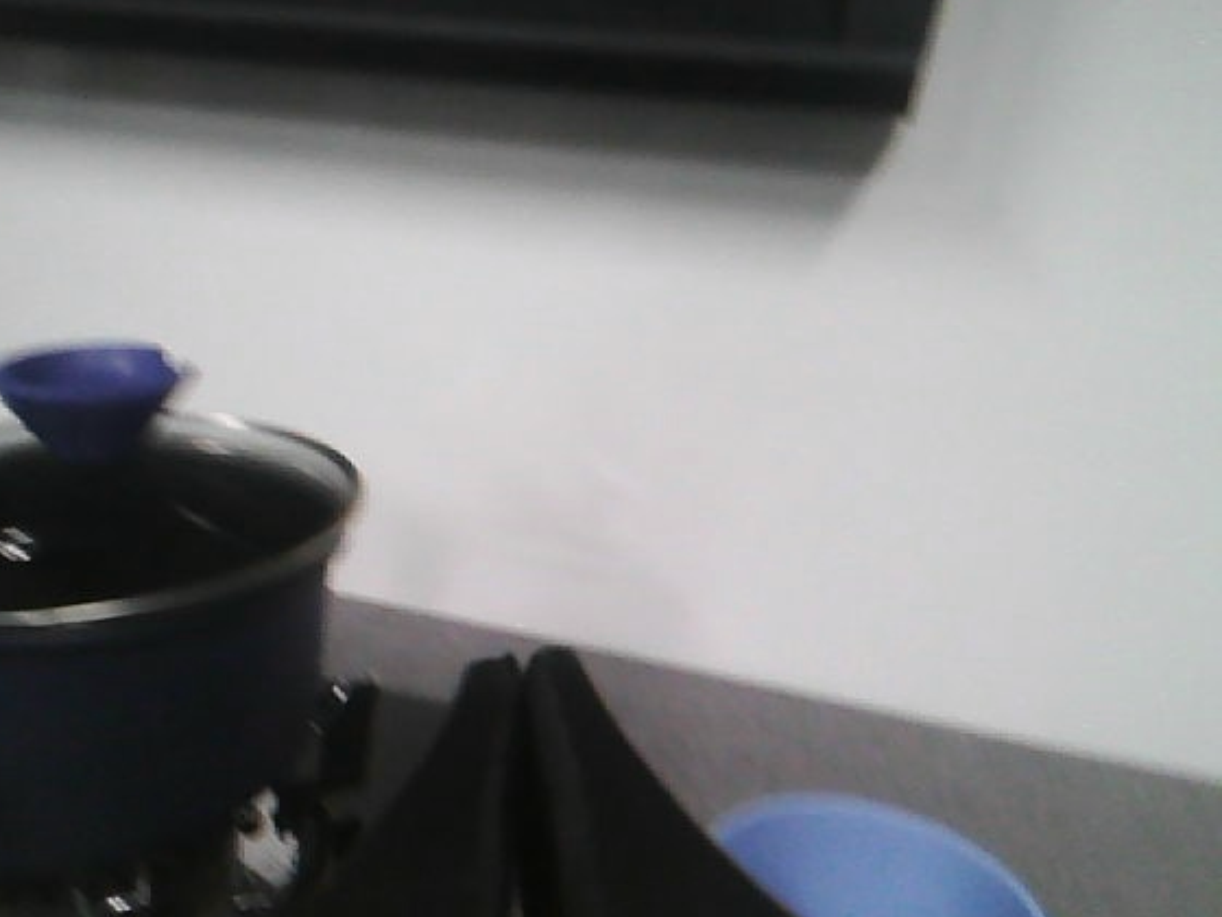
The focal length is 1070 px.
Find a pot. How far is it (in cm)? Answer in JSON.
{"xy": [75, 640], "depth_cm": 27.8}
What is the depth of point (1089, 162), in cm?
48.2
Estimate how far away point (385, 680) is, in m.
0.546
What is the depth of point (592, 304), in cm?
56.1
